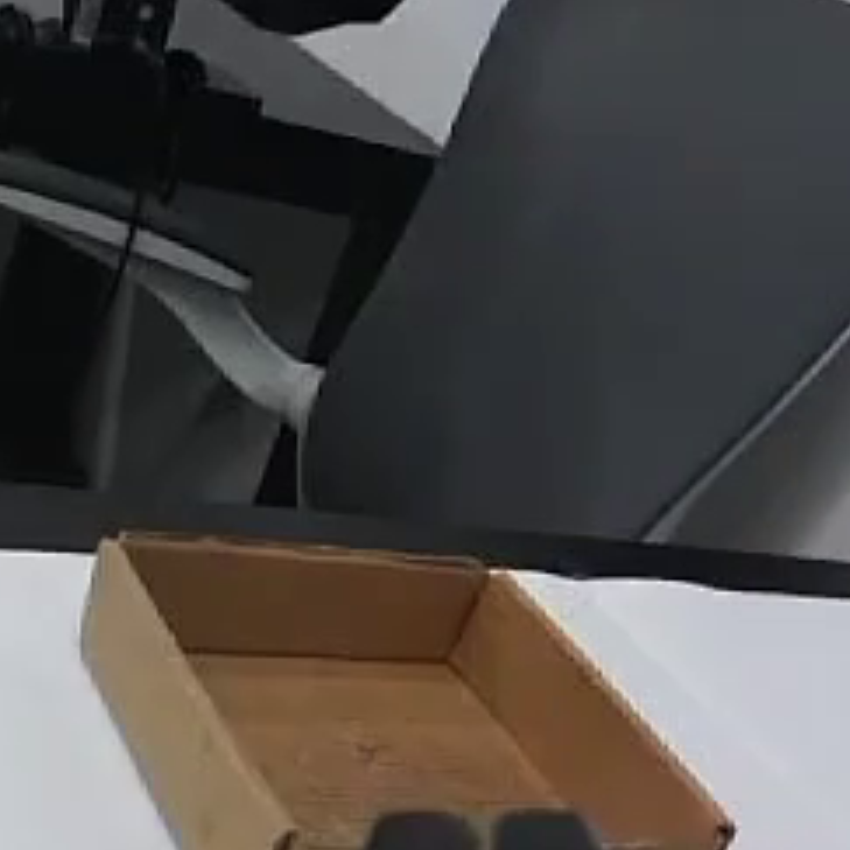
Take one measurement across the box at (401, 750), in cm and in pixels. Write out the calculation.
Real size ≈ 16.7 cm
Edge pixels: (127, 750), (669, 750)
Size in the image = 669 - 127 = 542 px
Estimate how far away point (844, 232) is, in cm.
103.1
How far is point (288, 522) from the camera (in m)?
0.702
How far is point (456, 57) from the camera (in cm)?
154.9
